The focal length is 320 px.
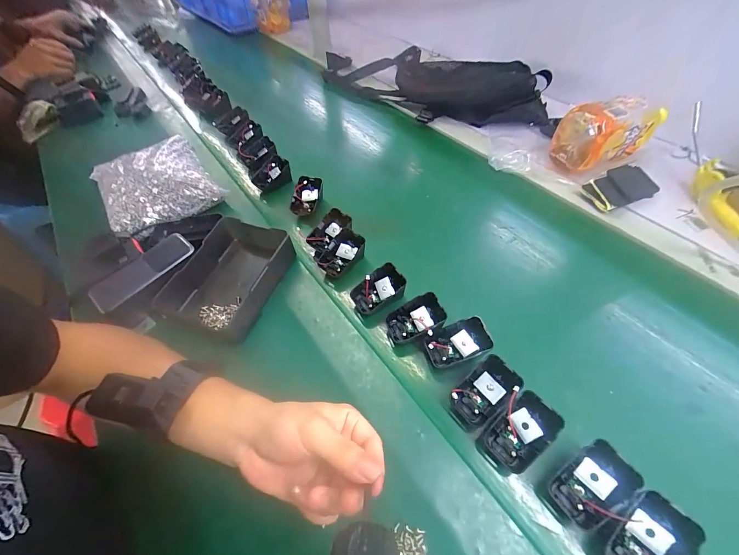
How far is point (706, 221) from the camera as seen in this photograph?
0.48 metres

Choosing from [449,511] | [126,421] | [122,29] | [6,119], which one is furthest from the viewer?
[122,29]

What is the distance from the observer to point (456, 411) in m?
0.34

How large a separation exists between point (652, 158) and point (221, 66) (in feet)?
4.56

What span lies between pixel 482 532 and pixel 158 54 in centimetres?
135.4

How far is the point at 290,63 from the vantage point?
3.206 ft

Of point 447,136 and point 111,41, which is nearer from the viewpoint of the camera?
point 447,136

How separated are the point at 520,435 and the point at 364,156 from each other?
926mm

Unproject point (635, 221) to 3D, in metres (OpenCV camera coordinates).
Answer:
(0.403, -0.084, 0.489)

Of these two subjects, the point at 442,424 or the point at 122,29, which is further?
the point at 122,29

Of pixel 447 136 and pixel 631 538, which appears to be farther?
pixel 447 136

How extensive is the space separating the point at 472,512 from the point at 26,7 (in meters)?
1.24

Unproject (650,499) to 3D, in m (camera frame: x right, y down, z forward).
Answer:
(0.232, 0.183, 0.266)

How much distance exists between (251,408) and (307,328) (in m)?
0.16

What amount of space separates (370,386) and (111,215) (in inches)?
18.63

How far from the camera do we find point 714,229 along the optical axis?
1.536 feet

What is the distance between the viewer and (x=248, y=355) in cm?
39.7

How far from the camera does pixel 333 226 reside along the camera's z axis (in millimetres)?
492

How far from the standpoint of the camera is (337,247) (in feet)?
1.54

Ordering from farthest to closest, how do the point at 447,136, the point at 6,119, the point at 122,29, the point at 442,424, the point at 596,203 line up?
1. the point at 122,29
2. the point at 6,119
3. the point at 447,136
4. the point at 596,203
5. the point at 442,424

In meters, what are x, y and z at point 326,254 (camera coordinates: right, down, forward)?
(-0.063, -0.034, 0.473)

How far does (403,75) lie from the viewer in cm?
82.3

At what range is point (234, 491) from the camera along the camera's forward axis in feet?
1.01
